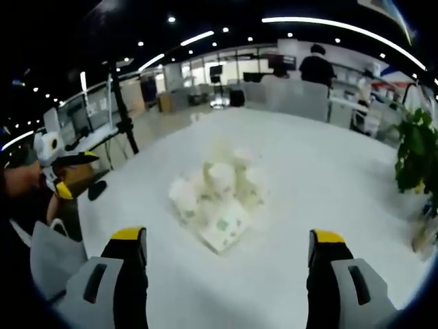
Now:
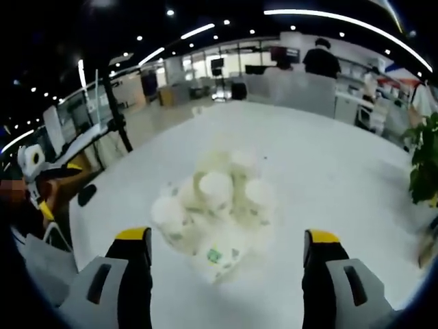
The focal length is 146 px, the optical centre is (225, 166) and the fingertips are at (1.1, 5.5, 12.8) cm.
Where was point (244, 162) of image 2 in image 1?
[245, 155]
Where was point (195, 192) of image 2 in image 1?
[205, 178]
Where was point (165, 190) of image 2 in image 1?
[178, 178]
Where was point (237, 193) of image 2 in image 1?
[239, 181]
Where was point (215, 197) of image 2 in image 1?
[222, 180]
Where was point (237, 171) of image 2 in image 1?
[239, 164]
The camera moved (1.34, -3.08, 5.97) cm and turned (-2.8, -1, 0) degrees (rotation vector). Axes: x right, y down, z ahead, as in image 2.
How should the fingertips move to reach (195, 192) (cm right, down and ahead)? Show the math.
Match in image 1: (205, 178)
Lens distortion: small
Corrected for the turn = (205, 178) rotated by (2.8, 1, 0) degrees = (208, 171)
Parallax in y = 171 - 192 = -21 px
Pixels from centre = 171 - 166 = 5 px
Depth = (focal length * move down - pixels from centre * move ahead) / parallax = (146 * (-3.08) - 5 * 5.97) / (-21) = (-449.68 - 29.85) / (-21) = -479.53 / (-21) = 22.8 cm
Right of the camera ≈ -4.9 cm
Down from the camera ≈ 4.1 cm
From the fingertips = (right, down, depth) - fingertips = (-4.9, 4.1, 22.8) - (1.1, 5.5, 12.8) = (-6.0, -1.4, 10.0) cm
Between the fingers? no
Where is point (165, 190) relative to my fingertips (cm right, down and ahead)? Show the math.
Match in image 1: (178, 178)
Lens distortion: too large to triangulate
Depth by eye ≈ 26.2 cm
Right of the camera ≈ -11.7 cm
Down from the camera ≈ 4.6 cm
From the fingertips = (right, down, depth) - fingertips = (-11.7, 4.6, 26.2) - (1.1, 5.5, 12.8) = (-12.8, -0.9, 13.4) cm
Between the fingers? no
